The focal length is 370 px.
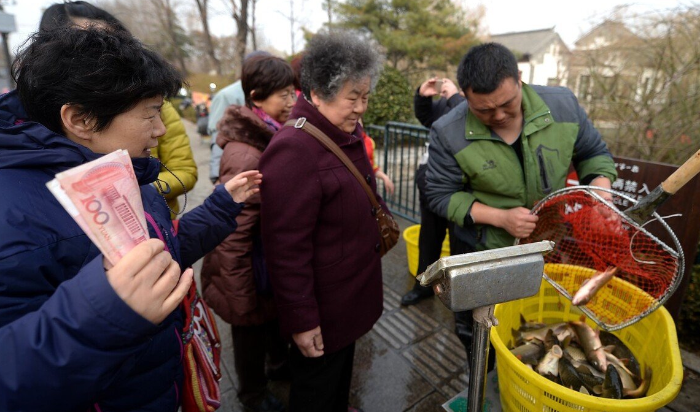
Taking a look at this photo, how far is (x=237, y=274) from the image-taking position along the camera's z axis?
81.2 inches

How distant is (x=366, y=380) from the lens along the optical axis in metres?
2.65

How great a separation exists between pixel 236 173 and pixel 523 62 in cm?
3784

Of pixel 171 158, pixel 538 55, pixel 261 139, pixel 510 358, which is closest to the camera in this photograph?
pixel 510 358

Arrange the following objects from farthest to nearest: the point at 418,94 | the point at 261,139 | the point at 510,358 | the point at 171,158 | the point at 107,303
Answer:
1. the point at 418,94
2. the point at 171,158
3. the point at 261,139
4. the point at 510,358
5. the point at 107,303

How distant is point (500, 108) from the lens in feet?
6.15

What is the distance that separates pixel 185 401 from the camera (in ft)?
4.91

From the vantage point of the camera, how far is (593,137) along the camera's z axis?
2.06 meters

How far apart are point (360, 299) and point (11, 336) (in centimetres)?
137

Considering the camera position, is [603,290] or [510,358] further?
[603,290]

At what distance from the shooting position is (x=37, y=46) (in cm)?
98

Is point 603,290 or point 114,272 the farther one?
point 603,290

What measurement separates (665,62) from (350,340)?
537cm

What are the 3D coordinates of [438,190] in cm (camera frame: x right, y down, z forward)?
(51, -9, 217)

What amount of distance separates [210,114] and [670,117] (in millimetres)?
5428

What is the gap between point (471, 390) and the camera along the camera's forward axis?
1116 mm

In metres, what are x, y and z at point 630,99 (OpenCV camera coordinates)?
(3.75, -1.43, 5.01)

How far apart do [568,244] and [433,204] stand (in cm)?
96

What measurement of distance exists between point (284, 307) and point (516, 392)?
3.30 ft

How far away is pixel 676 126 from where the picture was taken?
4.45 meters

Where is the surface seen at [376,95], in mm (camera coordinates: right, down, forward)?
(739, -3060, 10432)

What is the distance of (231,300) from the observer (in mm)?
2085

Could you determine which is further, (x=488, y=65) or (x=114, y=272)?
(x=488, y=65)
